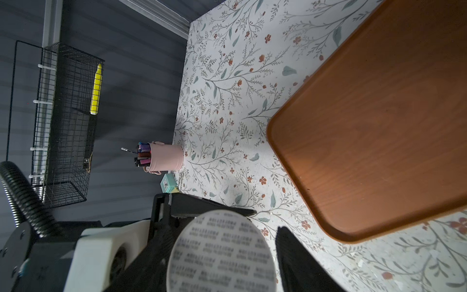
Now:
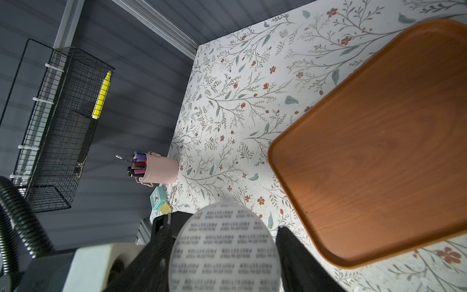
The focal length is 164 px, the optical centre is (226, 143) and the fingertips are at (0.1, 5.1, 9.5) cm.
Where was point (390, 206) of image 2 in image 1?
[398, 178]
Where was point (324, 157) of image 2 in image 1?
[325, 130]
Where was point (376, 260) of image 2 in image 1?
[382, 234]
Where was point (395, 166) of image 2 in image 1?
[405, 133]
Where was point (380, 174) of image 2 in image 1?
[387, 144]
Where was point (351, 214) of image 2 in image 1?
[355, 188]
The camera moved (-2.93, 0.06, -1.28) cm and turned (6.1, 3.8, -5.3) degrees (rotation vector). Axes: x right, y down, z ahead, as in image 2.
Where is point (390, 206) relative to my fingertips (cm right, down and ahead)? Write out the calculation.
Same point in image 1: (398, 178)
Lens distortion: small
Without the rotation = (398, 178) rotated by (-6.1, -3.8, 5.3) degrees = (377, 209)
Shift in x = 377 - 390 = -13 px
Pixels from centre = 377 - 226 = 151 px
Depth = (focal length * move right - pixels from centre * move ahead) / shift = (164 * (-2.93) - 151 * (-1.28)) / (-13) = (-480.52 - (-193.28)) / (-13) = -287.24 / (-13) = 22.1 cm
Right of the camera: about 22.3 cm
Down from the camera: about 8.0 cm
From the fingertips = (right, down, depth) - fingertips = (22.3, 8.0, 22.1) - (0.1, 5.1, 9.5) = (22.2, 2.9, 12.6) cm
Would closing now pinch that exact spot? no
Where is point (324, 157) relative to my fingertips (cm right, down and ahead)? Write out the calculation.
Same point in image 1: (325, 130)
Lens distortion: small
Without the rotation = (325, 130) rotated by (-6.1, -3.8, 5.3) degrees = (311, 156)
Shift in x = 311 - 324 = -13 px
Pixels from centre = 311 - 226 = 85 px
Depth = (focal length * move right - pixels from centre * move ahead) / shift = (164 * (-2.93) - 85 * (-1.28)) / (-13) = (-480.52 - (-108.8)) / (-13) = -371.72 / (-13) = 28.6 cm
Right of the camera = (x - centre x) * depth / focal length = (324 - 226) * 28.6 / 164 = 17.1 cm
Down from the camera = (y - centre y) * depth / focal length = (157 - 143) * 28.6 / 164 = 2.4 cm
From the fingertips = (right, down, depth) - fingertips = (17.1, 2.4, 28.6) - (0.1, 5.1, 9.5) = (17.0, -2.7, 19.1) cm
Would closing now pinch that exact spot? no
